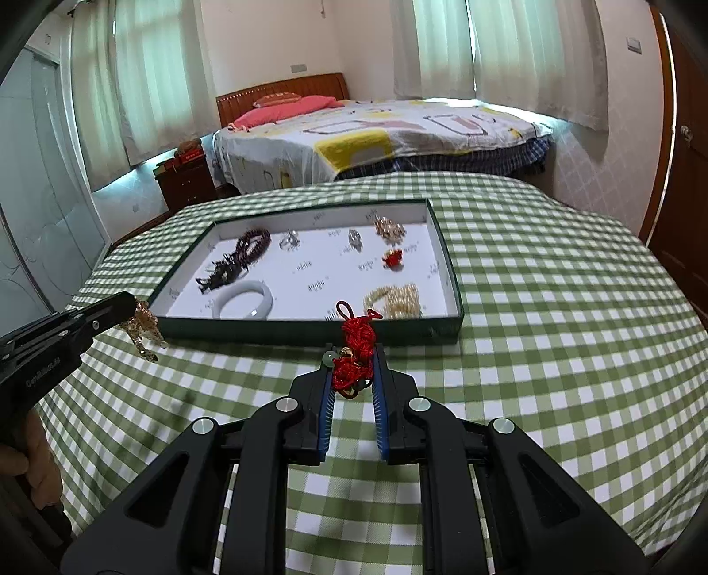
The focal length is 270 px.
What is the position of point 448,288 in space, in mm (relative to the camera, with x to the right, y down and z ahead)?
(84, 3, 236)

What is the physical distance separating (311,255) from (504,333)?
0.763 ft

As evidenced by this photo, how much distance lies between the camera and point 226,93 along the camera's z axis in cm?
183.5

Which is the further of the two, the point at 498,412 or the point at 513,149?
the point at 513,149

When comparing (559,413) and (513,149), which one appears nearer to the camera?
(559,413)

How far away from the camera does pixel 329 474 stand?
0.469 feet

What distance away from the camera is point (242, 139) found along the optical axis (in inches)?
46.43

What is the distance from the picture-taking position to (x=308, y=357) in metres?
0.22

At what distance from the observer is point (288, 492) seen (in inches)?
5.24

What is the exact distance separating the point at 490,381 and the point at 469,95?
190.2cm

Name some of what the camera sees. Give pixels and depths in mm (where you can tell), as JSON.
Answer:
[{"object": "green-walled tray", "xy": [443, 254], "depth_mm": 258}, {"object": "checked tablecloth", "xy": [553, 310], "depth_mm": 215}, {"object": "red knotted cord charm", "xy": [356, 336]}, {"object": "pearl bracelet", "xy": [394, 301]}]

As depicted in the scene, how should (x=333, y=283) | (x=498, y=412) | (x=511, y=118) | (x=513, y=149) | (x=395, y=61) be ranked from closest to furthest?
1. (x=498, y=412)
2. (x=333, y=283)
3. (x=513, y=149)
4. (x=511, y=118)
5. (x=395, y=61)

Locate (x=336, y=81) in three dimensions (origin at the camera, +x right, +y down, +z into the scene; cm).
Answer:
(-18.4, -214.4, 228.2)

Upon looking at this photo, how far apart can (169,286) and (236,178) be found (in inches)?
56.69

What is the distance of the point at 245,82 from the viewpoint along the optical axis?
1878 mm

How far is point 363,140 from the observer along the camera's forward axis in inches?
24.71

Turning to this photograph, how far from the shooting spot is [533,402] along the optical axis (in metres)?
0.15

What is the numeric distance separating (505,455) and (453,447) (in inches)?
0.57
